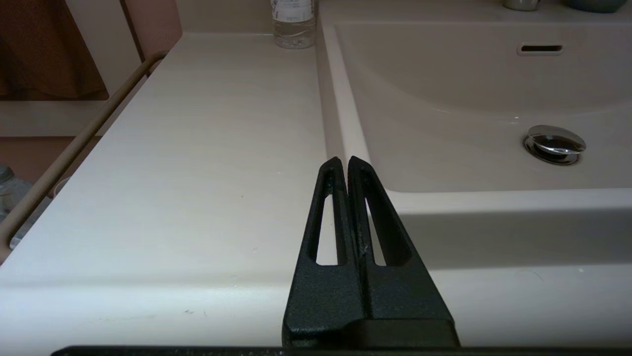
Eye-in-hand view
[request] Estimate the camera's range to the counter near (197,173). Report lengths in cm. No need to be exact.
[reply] 28 centimetres.
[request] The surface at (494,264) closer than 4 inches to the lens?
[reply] No.
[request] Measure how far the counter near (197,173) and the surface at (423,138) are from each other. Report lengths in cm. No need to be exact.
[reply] 28 centimetres.
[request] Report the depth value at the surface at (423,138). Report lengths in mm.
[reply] 410 millimetres.
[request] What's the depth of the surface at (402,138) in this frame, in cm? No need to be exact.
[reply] 40 centimetres.
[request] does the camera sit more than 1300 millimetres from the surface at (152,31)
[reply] No.
